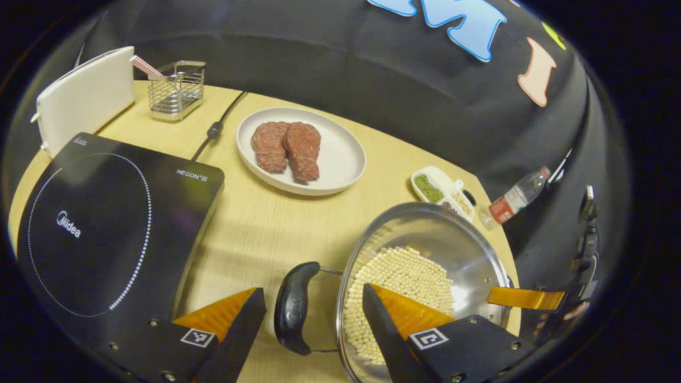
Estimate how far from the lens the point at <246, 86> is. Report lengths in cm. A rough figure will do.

Close to 42cm.

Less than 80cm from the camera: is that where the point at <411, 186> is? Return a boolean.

true

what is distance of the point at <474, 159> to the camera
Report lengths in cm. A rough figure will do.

Roughly 63cm from the viewpoint.

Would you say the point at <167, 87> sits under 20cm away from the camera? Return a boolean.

false

